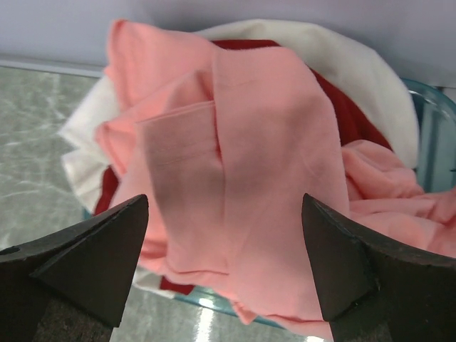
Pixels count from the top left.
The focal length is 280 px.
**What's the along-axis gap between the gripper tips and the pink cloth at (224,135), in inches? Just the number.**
1.6

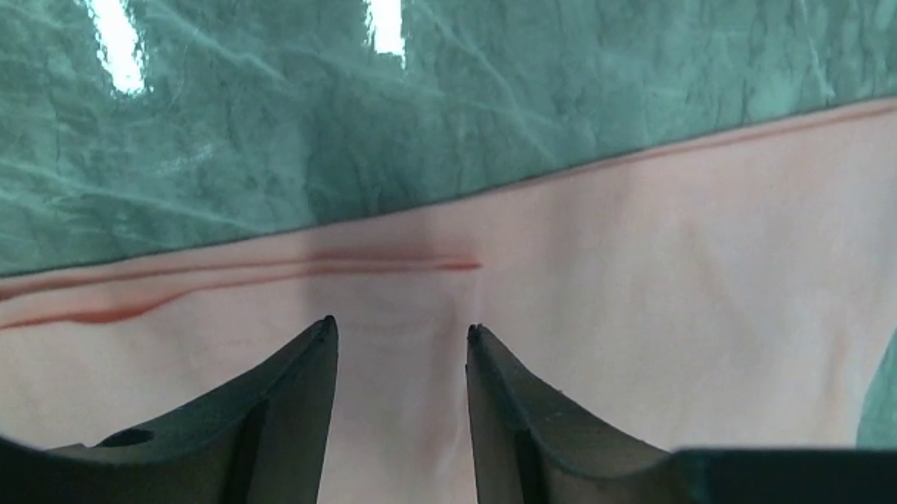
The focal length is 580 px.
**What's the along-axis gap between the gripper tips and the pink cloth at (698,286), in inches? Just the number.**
1.7

